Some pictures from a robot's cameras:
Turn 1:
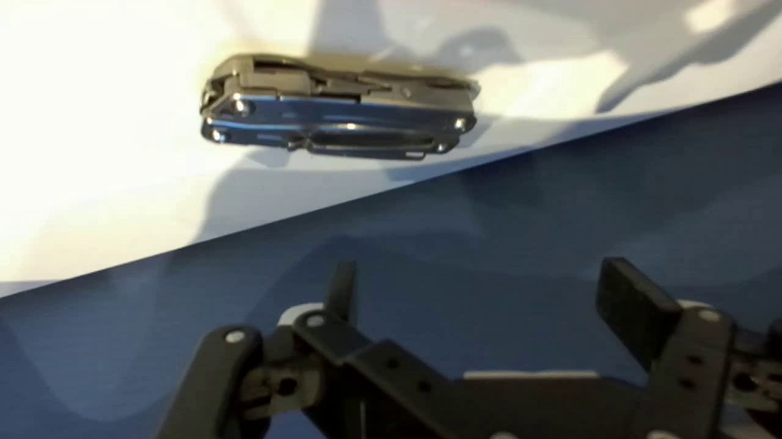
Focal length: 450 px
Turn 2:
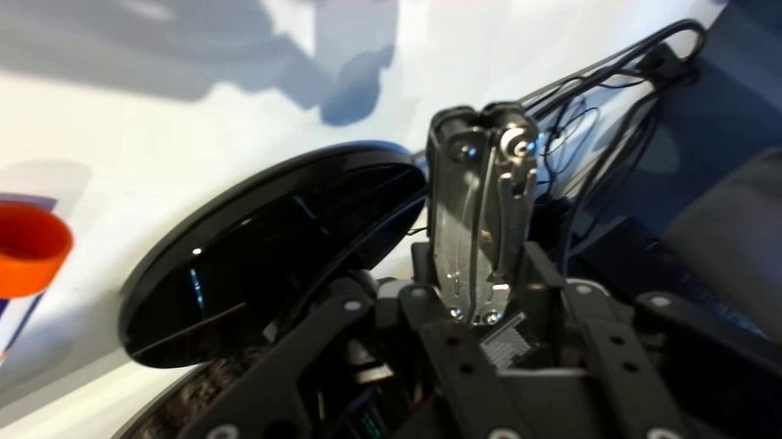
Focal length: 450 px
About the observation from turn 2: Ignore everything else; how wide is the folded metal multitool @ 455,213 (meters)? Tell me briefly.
About 0.034 m across.
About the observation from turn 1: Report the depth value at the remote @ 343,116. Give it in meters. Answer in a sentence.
The camera is 0.156 m from the remote @ 343,116.
